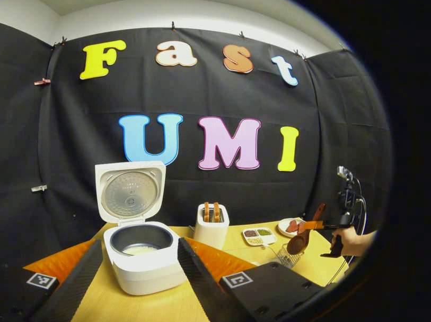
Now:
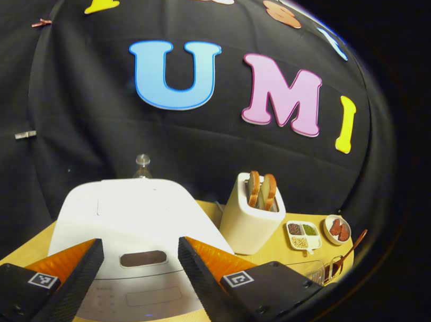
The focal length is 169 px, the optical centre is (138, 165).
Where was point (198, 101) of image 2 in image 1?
[168, 161]
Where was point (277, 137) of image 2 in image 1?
[226, 175]
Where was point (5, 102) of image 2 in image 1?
[21, 159]
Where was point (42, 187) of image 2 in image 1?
[51, 229]
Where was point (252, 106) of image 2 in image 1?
[204, 158]
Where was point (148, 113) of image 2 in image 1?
hidden
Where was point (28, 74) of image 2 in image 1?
[37, 135]
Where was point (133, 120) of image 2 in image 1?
hidden
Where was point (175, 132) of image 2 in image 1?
hidden
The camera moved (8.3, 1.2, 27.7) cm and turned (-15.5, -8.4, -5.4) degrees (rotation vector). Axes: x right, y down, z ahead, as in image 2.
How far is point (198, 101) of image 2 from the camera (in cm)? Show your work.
Same point in image 1: (168, 161)
Lens distortion: too large to triangulate
Estimated depth: about 49.4 cm
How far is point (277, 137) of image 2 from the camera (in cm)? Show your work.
Same point in image 1: (226, 175)
Lens distortion: too large to triangulate
Estimated depth: about 41.3 cm
